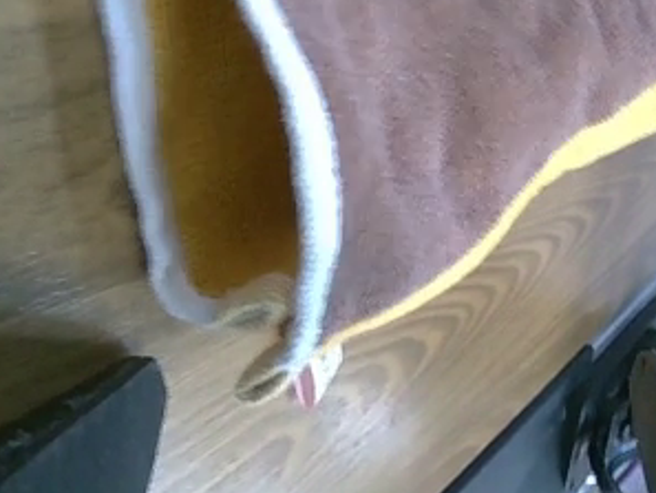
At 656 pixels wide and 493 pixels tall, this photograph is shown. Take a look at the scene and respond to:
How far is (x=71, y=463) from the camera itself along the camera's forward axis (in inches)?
4.48

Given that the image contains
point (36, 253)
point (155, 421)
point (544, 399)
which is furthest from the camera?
point (544, 399)

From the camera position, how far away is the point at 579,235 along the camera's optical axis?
0.357 metres

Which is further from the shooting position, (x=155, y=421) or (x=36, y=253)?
(x=155, y=421)

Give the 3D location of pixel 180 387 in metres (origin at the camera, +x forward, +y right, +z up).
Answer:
(0.164, -0.027, -0.026)

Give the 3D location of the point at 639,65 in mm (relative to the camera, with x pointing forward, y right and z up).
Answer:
(242, 89, 52)

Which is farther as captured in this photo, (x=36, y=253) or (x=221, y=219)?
(x=221, y=219)

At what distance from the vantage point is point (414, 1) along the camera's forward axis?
6.85 inches

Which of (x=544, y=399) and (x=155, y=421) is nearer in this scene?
(x=155, y=421)

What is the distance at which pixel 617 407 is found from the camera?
44.0cm

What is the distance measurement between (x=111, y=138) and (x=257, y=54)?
30mm

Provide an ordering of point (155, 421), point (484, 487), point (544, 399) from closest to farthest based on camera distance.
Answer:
point (155, 421), point (484, 487), point (544, 399)

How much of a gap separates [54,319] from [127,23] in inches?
1.79

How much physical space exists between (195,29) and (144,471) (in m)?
0.072

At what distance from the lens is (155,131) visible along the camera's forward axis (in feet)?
0.454

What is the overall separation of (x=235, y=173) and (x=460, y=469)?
19.5 cm

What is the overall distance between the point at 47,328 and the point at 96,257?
0.043ft

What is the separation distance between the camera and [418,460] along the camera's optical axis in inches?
10.89

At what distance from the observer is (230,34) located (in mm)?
144

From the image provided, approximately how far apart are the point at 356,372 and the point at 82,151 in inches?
4.40

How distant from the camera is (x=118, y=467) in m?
0.131

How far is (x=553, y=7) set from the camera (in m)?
0.209

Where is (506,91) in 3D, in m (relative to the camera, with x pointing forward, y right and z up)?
(0.192, 0.040, 0.035)
